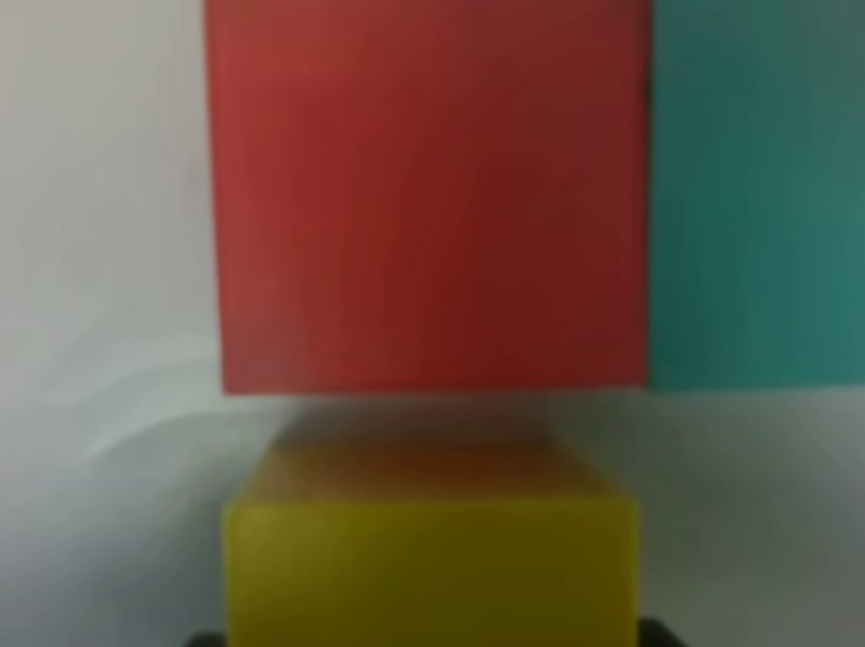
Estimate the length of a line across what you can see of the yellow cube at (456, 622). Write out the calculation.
Real span ≈ 3.9 cm
Opposite edges: (227, 622), (637, 622)
Apparent span = 637 - 227 = 410 px
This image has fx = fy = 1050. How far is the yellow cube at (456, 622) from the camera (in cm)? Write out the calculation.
Depth = focal length × real span / apparent span = 1050 × 3.9 / 410 = 10.0 cm
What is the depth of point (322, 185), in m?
0.101
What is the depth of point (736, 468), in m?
0.135
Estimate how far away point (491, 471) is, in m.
0.115
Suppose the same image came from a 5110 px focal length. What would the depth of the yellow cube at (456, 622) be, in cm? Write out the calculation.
Depth = focal length × real span / apparent span = 5110 × 3.9 / 410 = 48.6 cm
